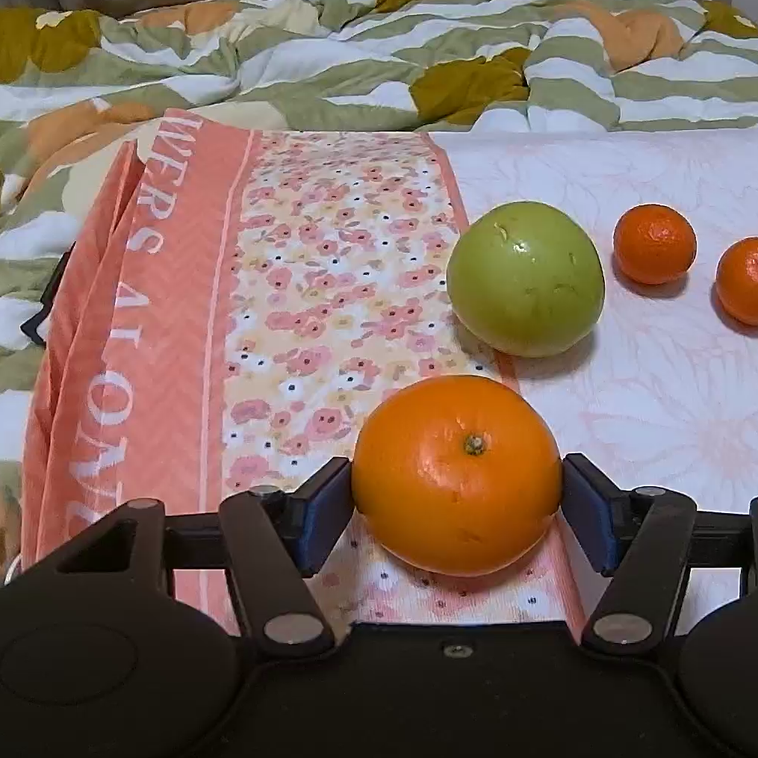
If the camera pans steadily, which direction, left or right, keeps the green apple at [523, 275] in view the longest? Right.
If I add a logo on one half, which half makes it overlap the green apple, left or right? Right.
